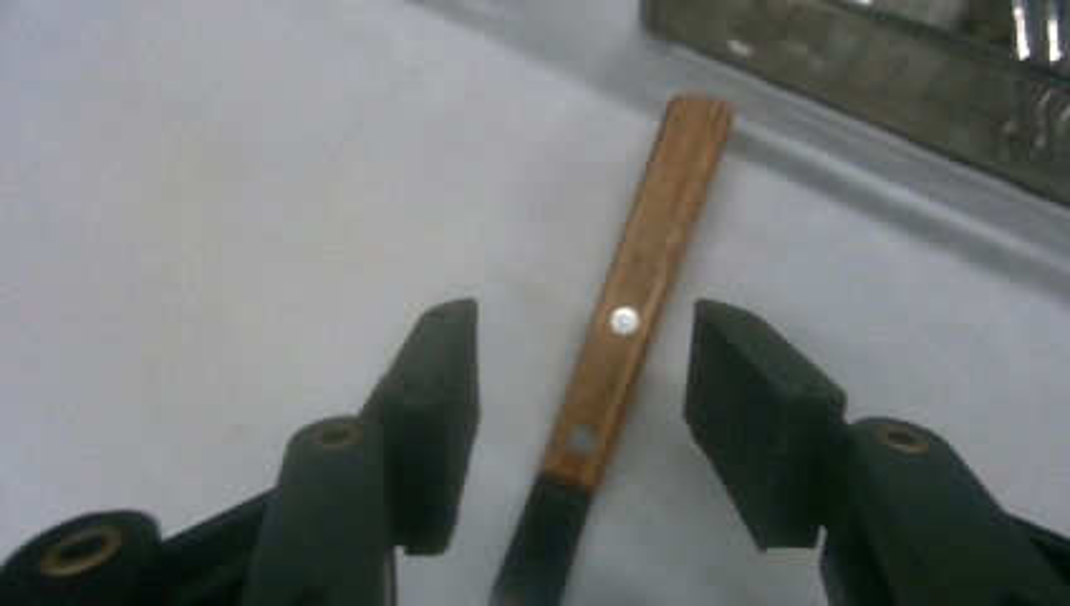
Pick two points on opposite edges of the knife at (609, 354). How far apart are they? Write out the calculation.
Physical size ≈ 1.3 cm
Edge pixels: (584, 345), (640, 366)
Size in the image = √((640 − 584)² + (366 − 345)²) = 60 px
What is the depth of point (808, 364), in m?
0.076
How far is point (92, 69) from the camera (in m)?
0.180
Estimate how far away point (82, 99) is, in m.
0.176
